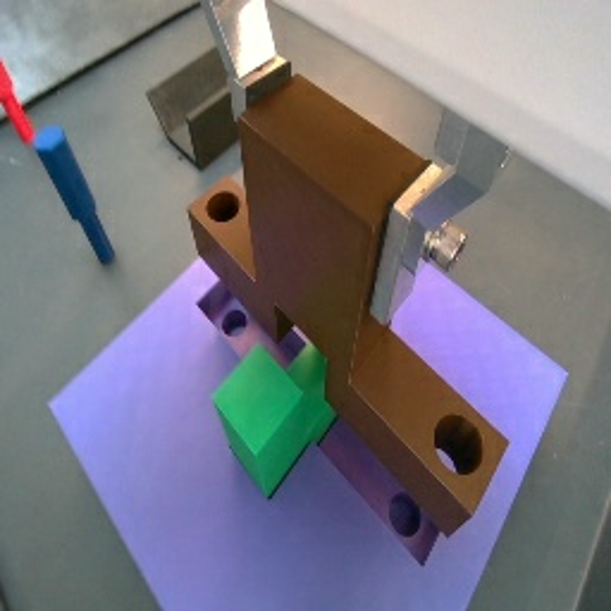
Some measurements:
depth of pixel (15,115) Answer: Approx. 0.413 meters
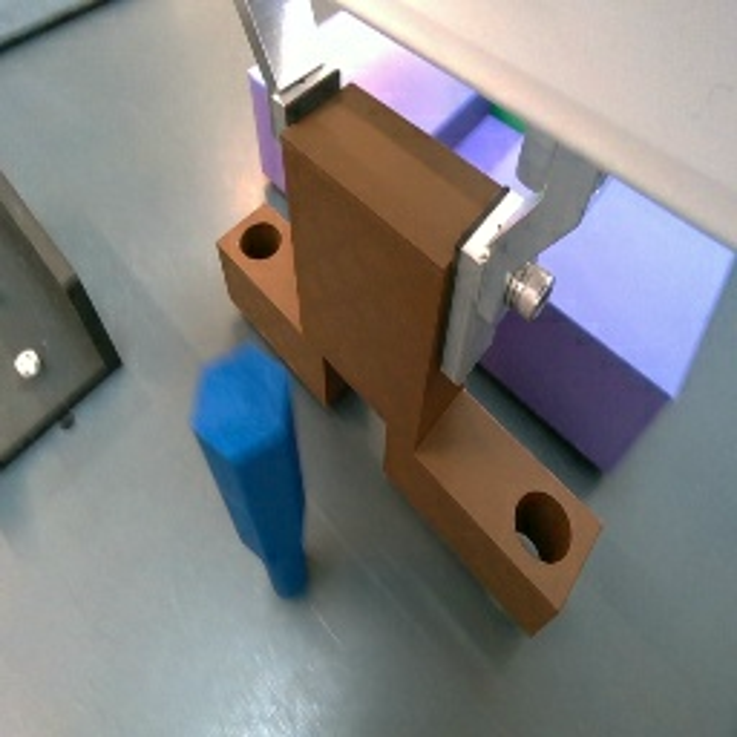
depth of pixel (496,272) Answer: Approx. 0.107 meters
